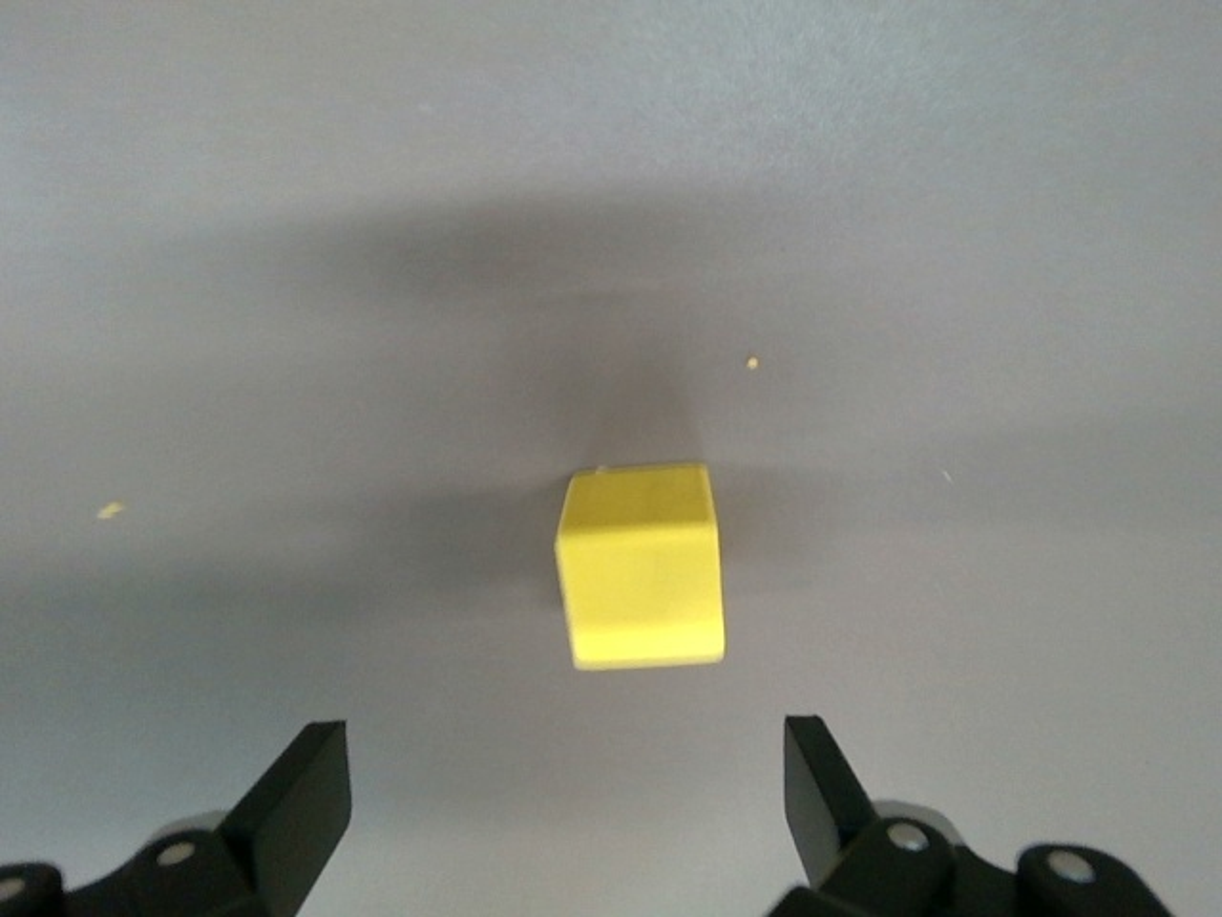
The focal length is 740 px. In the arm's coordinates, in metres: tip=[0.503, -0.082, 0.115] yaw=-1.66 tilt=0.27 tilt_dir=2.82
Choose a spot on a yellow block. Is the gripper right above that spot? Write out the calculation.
Yellow block: pixel (638, 562)
Where the gripper would land: (592, 572)
Gap right in the image ≈ 0.015 m
Gap up in the image ≈ 0.003 m
Image right, in the arm's axes = (cos(yaw), sin(yaw)) = (cos(-1.66), sin(-1.66)) = (-0.089, -0.996)
Image up, in the arm's axes = (-sin(yaw), cos(yaw)) = (0.996, -0.089)
Move = gap right · image right + gap up · image up = 0.015 · (-0.089, -0.996) + 0.003 · (0.996, -0.089) = (0.002, -0.015) m
New position = tip + move = (0.503, -0.082) + (0.002, -0.015) = (0.505, -0.097) m
Length of the move = √(0.002² + (-0.015)²) = 0.015 m
Lined up (within 0.02 m)? 0.015 < 0.02, so yes
